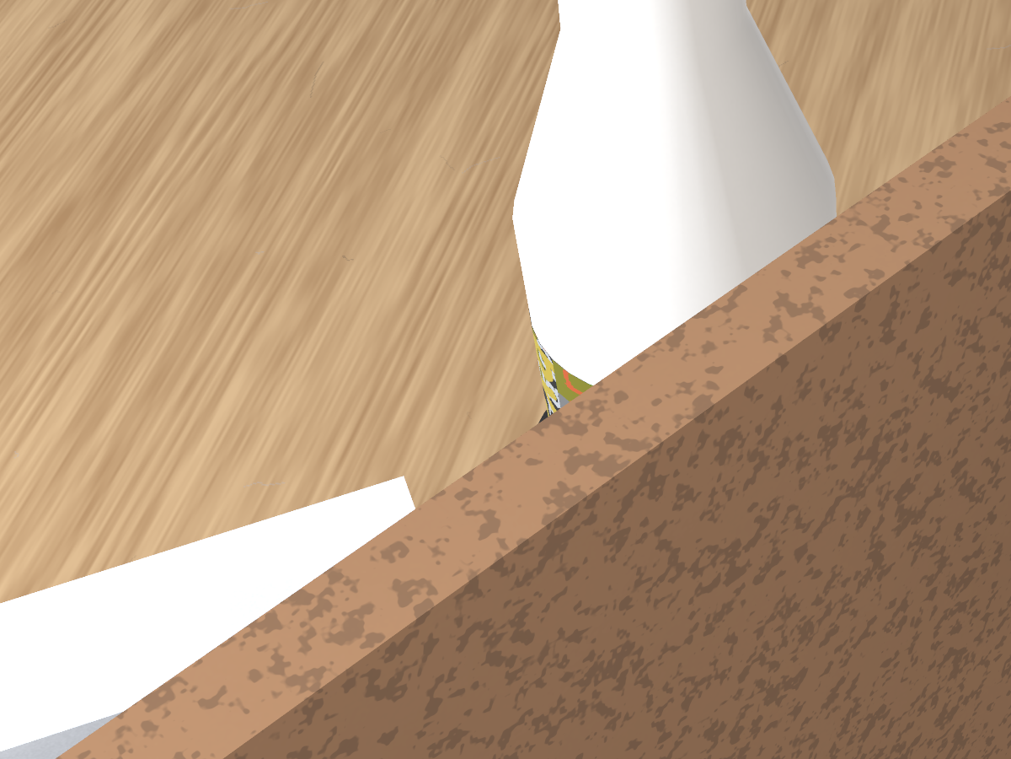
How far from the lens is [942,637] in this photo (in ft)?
0.852

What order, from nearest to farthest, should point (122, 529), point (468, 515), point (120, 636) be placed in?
1. point (468, 515)
2. point (120, 636)
3. point (122, 529)

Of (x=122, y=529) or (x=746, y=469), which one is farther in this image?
(x=122, y=529)

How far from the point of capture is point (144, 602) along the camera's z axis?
1.439 ft

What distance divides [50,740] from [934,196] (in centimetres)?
27.1

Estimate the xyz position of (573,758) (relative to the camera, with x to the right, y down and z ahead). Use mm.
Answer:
(8, 43, 212)

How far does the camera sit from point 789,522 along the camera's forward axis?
8.55 inches

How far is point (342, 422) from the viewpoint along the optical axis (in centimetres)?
51.8

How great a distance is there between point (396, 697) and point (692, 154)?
0.154 meters

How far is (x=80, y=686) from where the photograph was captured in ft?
1.389

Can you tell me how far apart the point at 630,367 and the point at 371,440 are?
0.315 meters

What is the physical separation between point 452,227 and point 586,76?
25.7 cm

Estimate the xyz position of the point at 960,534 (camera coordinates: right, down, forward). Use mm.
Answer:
(60, 20, 248)

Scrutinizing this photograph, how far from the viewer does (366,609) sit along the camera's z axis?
0.598 ft

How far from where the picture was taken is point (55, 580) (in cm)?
49.1

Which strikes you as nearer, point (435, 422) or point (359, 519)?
point (359, 519)

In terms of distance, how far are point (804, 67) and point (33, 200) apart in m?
0.254

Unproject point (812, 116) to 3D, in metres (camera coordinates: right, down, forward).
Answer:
(0.096, -0.082, 0.584)

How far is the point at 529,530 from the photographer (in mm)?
186

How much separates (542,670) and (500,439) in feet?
1.002

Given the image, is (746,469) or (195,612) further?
(195,612)

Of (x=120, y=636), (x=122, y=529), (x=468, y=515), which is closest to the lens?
(x=468, y=515)

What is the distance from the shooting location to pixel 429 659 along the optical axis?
18.5 centimetres
